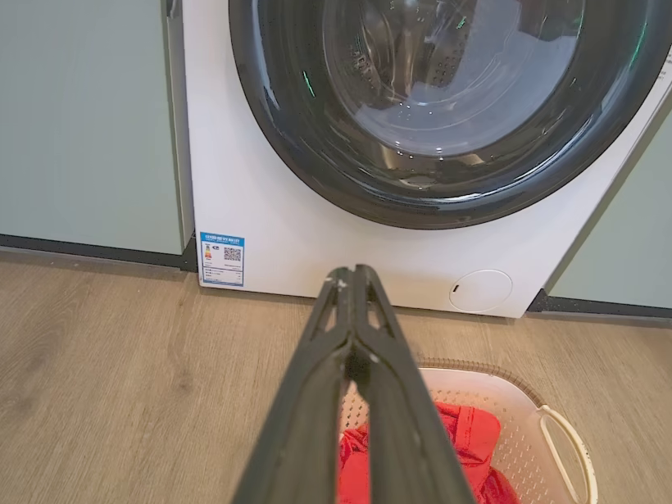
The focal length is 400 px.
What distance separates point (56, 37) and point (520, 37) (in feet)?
1.737

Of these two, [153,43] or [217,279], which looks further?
[217,279]

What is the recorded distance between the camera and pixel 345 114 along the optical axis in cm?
49.6

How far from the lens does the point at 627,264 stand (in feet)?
2.258

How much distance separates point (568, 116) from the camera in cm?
46.9

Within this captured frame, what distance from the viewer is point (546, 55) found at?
447 mm

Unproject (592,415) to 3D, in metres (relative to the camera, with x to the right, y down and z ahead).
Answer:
(0.427, 0.274, 0.650)

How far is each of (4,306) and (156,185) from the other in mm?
330

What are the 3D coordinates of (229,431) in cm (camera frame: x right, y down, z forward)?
(-13.9, 23.6, 55.3)

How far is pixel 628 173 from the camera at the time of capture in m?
0.565

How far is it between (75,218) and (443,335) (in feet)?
2.055

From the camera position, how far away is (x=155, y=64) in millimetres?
462

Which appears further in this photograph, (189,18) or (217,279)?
(217,279)

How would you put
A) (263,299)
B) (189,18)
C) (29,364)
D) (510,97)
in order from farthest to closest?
(263,299), (29,364), (510,97), (189,18)

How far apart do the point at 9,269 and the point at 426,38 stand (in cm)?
76.2

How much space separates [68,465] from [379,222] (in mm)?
480

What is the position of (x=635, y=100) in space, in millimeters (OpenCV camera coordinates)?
(355, -179, 438)

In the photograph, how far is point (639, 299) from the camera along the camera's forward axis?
75.4cm

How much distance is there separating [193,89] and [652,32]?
524mm

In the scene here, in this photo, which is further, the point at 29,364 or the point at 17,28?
the point at 29,364

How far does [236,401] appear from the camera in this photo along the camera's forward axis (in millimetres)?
585

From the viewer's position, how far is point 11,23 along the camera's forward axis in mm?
434

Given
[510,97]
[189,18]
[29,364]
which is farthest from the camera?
[29,364]
